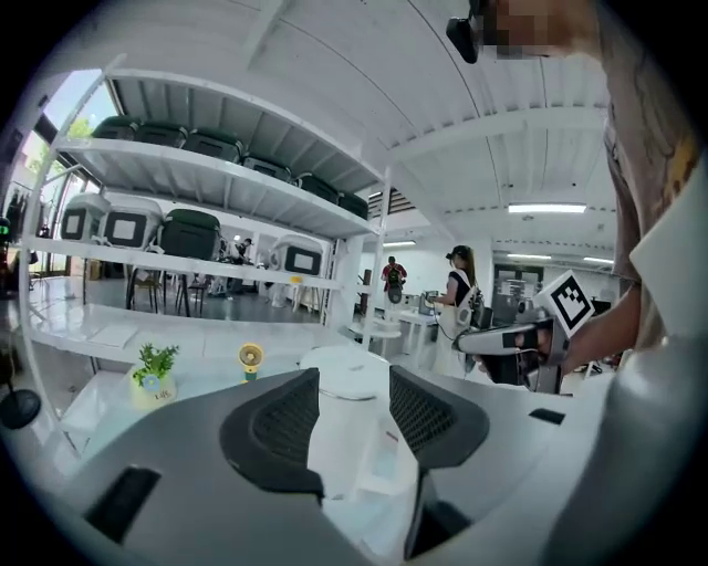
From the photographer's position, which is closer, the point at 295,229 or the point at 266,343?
the point at 266,343

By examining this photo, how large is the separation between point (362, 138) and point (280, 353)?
228.0 cm

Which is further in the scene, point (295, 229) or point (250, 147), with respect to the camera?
point (295, 229)

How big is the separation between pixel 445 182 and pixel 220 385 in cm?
338.2

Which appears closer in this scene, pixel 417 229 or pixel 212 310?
pixel 212 310

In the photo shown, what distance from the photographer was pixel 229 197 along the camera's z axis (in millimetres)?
817

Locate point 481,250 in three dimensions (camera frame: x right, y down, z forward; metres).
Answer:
(3.285, -0.862, 3.681)

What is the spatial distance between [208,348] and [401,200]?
15.999 ft

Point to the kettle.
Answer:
[345, 380]

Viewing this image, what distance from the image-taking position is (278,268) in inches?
36.14

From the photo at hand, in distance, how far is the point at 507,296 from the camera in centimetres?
432.8

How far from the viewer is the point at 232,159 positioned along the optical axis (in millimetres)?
596

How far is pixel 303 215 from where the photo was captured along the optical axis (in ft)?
3.454

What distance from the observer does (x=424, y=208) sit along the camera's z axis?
2.846m

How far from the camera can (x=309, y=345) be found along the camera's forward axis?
3.241 ft

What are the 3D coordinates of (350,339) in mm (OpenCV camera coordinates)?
(-37, 440, 1258)

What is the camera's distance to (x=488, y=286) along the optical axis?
11.726 feet

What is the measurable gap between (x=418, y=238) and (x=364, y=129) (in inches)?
143.68
